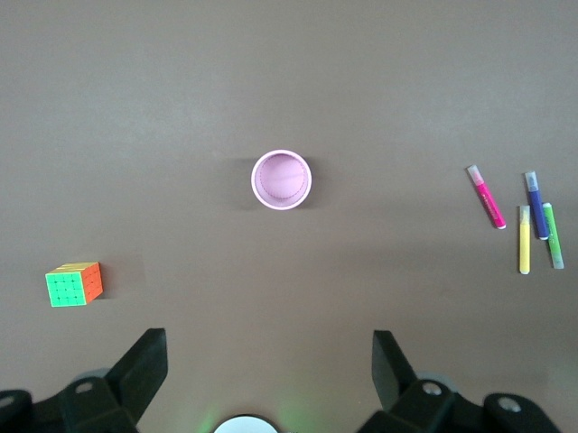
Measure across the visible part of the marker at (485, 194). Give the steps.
Real size ≈ 13.1 cm
Opposite edges: (471, 166), (502, 228)
Size in pixels = √((502 − 471)² + (228 − 166)²) = 69 px
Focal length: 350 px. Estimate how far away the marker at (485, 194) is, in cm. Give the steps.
Distance from the camera = focal length × real size / size in pixels = 350 × 13.1 / 69 = 66.4 cm
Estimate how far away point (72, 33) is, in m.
0.574
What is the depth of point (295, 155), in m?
0.524
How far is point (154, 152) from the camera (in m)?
0.610
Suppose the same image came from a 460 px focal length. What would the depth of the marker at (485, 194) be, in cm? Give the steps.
Distance from the camera = focal length × real size / size in pixels = 460 × 13.1 / 69 = 87.3 cm
